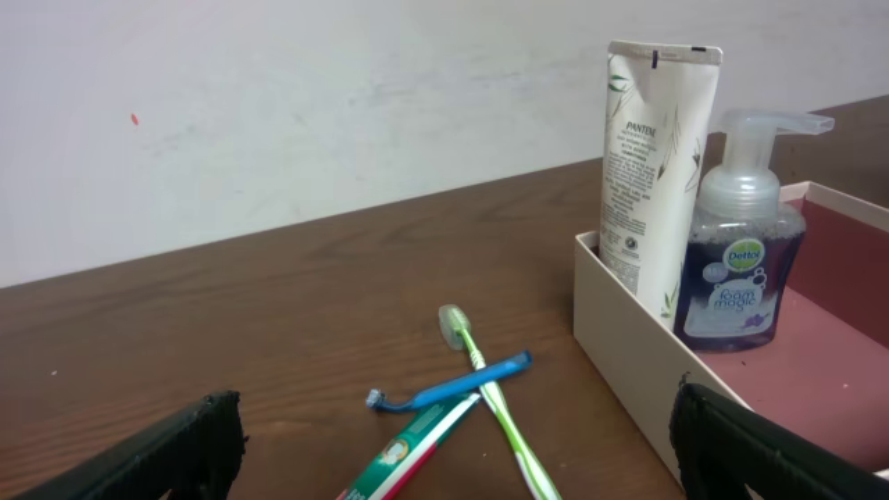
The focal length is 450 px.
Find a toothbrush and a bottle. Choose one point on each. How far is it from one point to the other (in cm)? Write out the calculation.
Toothbrush: pixel (514, 365), depth ~ 31.6 cm
Bottle: pixel (748, 228), depth ~ 27.3 cm
Offset across the image ~ 16.6 cm
Depth offset = 31.6 - 27.3 = 4.3 cm
Distance = sqrt(offset across the image**2 + depth offset**2) = sqrt(16.6**2 + 4.3**2) = 17.1 cm
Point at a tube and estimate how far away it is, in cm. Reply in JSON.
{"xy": [661, 75], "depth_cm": 22.3}
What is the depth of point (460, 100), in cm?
58.6
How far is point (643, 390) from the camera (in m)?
0.262
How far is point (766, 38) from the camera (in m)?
0.641
